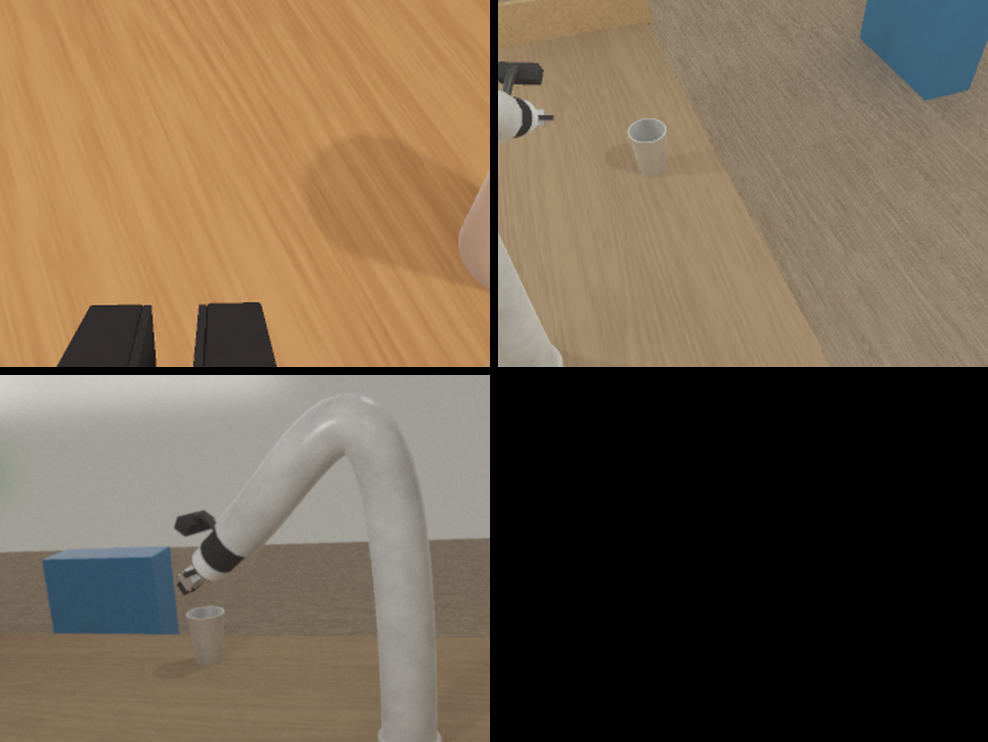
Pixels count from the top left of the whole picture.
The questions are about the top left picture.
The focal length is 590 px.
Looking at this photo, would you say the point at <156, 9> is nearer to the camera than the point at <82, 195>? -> no
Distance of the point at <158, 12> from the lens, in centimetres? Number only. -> 43.1
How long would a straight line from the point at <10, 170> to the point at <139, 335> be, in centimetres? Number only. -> 31.0
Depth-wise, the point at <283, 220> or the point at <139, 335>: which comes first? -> point at <139, 335>
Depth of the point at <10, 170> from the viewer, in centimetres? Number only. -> 36.6
